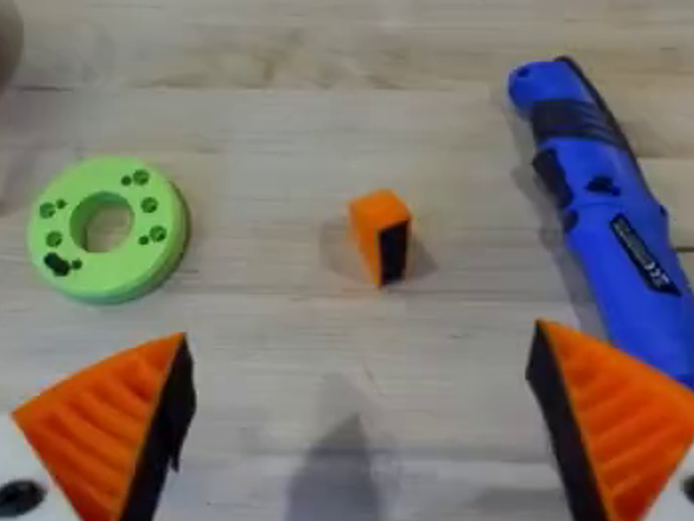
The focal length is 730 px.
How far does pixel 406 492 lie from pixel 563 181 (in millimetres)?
189

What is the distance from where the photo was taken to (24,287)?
0.43 metres

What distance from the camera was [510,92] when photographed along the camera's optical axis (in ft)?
1.43

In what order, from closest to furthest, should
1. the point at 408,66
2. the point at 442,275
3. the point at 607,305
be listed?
the point at 607,305
the point at 442,275
the point at 408,66

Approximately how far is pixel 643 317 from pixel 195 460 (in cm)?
24.8

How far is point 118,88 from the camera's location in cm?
47.2

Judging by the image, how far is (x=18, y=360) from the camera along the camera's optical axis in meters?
0.42

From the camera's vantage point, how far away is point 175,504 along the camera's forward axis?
0.39 metres

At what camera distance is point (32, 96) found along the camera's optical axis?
0.47m

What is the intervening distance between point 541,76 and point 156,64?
0.797ft

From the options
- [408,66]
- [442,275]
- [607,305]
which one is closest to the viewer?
[607,305]

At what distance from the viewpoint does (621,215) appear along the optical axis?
0.38 m

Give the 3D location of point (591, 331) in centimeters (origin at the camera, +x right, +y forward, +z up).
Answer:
(13.7, 40.5, -4.0)

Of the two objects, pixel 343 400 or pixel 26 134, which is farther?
pixel 26 134

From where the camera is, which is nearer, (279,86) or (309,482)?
(309,482)

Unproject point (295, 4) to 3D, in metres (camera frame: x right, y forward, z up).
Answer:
(-0.034, 0.484, 0.168)

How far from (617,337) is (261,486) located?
0.20 meters

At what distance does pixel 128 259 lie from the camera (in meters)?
0.41

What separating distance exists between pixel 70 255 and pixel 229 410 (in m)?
0.13

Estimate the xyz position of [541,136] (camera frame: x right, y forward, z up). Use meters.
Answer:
(0.111, 0.416, 0.071)

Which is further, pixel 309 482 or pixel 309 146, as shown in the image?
pixel 309 146

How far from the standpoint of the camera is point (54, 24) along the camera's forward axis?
49.1 centimetres
